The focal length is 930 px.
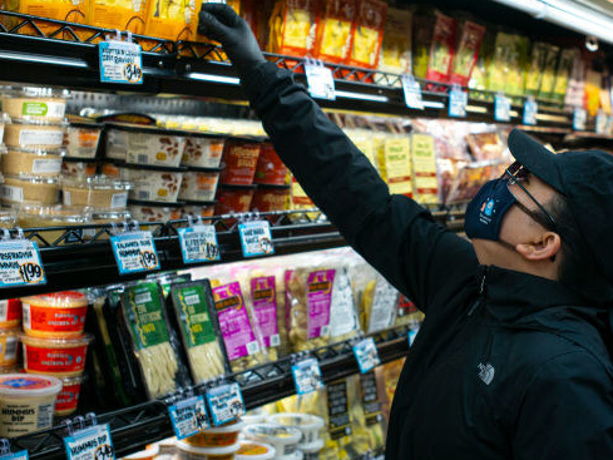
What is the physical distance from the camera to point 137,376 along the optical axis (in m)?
2.15

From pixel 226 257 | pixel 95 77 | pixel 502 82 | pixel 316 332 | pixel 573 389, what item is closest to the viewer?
pixel 573 389

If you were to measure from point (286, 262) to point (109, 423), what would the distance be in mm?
1125

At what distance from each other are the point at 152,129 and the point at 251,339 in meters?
0.70

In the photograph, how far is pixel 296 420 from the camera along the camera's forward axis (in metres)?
2.87

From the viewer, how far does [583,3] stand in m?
3.05

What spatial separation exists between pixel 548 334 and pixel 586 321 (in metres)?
0.10

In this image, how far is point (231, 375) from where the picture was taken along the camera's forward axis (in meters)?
2.38

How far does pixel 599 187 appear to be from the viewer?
1529mm

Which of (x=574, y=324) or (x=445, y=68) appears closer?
(x=574, y=324)

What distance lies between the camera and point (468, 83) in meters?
3.21

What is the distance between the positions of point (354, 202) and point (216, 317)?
0.63 m

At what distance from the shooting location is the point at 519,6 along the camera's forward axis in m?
2.84

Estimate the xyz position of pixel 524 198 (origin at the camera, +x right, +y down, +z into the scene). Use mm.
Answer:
(380, -55, 1596)

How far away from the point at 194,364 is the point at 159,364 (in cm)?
12

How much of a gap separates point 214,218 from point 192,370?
38 cm

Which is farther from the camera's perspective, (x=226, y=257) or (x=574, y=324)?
(x=226, y=257)

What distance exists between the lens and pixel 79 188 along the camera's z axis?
79.3 inches

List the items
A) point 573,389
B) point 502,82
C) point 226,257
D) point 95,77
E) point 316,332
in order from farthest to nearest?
point 502,82 > point 316,332 > point 226,257 > point 95,77 > point 573,389

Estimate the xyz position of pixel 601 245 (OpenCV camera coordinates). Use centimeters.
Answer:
(50, 3, 153)

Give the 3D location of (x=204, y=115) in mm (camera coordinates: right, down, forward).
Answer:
(-311, -353, 2917)

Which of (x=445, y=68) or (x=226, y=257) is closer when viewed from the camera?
(x=226, y=257)

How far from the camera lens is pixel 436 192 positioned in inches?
124
